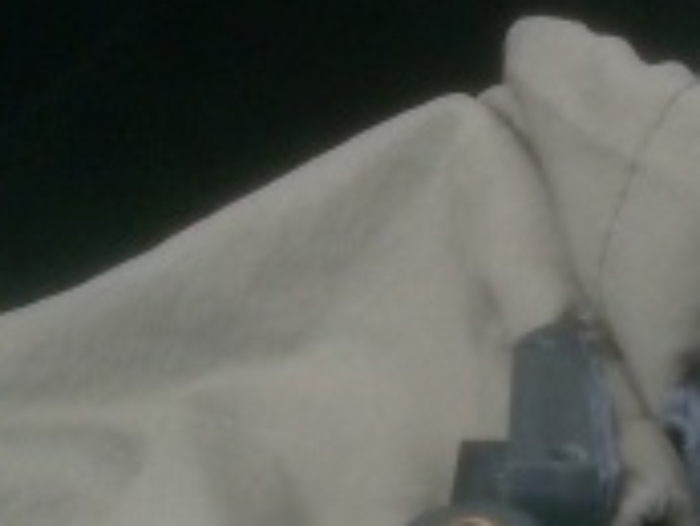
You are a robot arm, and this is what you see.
Relative to the camera, pixel <604, 180> sits at a depth of 3.9 inches.
Measured in 3D, the distance from pixel <479, 50> to pixel <669, 159> is 44.2 inches.
For pixel <568, 212> versus pixel <337, 115>, closer to the camera is pixel <568, 212>.
